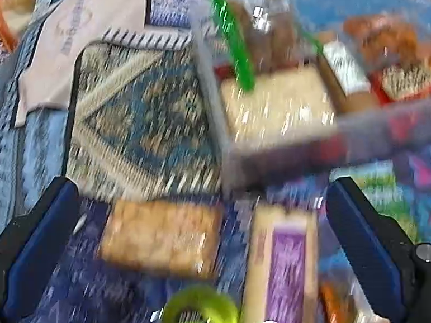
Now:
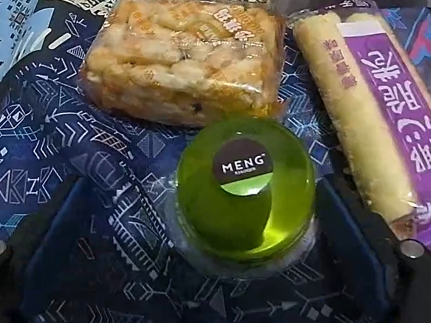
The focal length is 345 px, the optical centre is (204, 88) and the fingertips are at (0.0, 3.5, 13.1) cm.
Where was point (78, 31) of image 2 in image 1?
[90, 214]
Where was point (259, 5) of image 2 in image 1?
[204, 203]
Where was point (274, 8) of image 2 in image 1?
[222, 188]
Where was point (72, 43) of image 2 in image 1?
[87, 225]
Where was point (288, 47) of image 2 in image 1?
[230, 220]
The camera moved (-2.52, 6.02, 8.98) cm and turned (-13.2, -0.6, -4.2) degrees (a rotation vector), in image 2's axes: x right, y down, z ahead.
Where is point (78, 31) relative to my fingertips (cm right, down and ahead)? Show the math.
In image 1: (90, 214)
Lens distortion: too large to triangulate
Depth ≈ 16.2 cm
Right of the camera ≈ -6.3 cm
Down from the camera ≈ -2.8 cm
From the fingertips = (right, down, depth) - fingertips = (-6.3, -2.8, 16.2) - (0.0, 3.5, 13.1) = (-6.3, -6.3, 3.1) cm
Between the fingers? no
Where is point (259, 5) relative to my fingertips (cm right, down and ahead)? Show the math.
In image 1: (204, 203)
Lens distortion: too large to triangulate
Depth ≈ 14.3 cm
Right of the camera = (x - centre x) × depth / focal length = (259 - 204) × 14.3 / 345 = 2.3 cm
Down from the camera = (y - centre y) × depth / focal length = (5 - 88) × 14.3 / 345 = -3.4 cm
From the fingertips = (right, down, depth) - fingertips = (2.3, -3.4, 14.3) - (0.0, 3.5, 13.1) = (2.3, -6.9, 1.2) cm
Between the fingers? no
